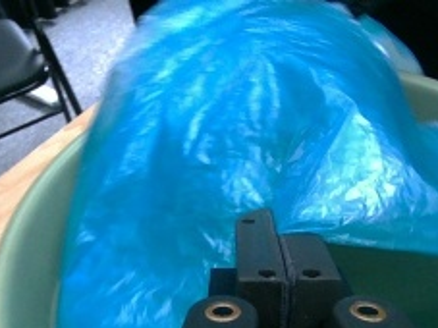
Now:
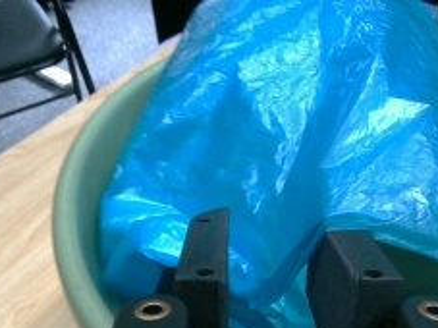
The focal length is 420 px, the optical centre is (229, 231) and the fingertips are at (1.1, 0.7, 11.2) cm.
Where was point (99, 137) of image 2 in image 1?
[45, 199]
